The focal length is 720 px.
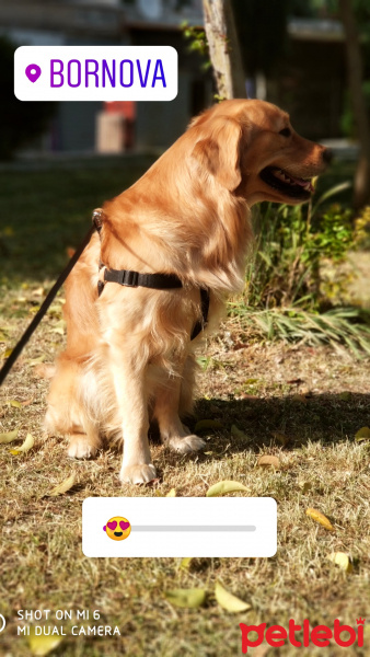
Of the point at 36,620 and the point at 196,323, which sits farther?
the point at 196,323

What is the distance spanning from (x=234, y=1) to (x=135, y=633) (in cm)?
1382

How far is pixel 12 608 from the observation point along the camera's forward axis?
2.36 m

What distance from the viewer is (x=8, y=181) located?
48.6 feet

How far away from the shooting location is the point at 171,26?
79.9 ft

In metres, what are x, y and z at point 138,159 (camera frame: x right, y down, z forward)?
(-1.26, -4.59, 19.66)

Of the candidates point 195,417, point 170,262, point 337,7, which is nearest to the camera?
point 170,262

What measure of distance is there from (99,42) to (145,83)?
22835mm

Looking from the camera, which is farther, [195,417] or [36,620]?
[195,417]

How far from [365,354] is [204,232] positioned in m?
2.25

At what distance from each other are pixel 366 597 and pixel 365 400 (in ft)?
6.51

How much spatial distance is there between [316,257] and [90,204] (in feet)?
25.5

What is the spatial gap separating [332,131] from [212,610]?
97.4 ft

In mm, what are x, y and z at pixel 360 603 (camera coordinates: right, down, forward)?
(589, 923, 2426)

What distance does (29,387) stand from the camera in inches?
172

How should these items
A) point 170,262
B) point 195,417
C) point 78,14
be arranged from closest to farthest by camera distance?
point 170,262 < point 195,417 < point 78,14

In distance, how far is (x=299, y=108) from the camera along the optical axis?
95.9ft

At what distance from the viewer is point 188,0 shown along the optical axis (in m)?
23.8

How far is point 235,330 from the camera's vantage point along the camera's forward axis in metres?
4.92

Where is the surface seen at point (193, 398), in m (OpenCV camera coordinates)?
(0.04, 0.37, 3.88)

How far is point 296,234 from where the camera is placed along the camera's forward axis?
17.0ft

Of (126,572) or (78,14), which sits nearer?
(126,572)

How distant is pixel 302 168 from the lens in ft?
10.8
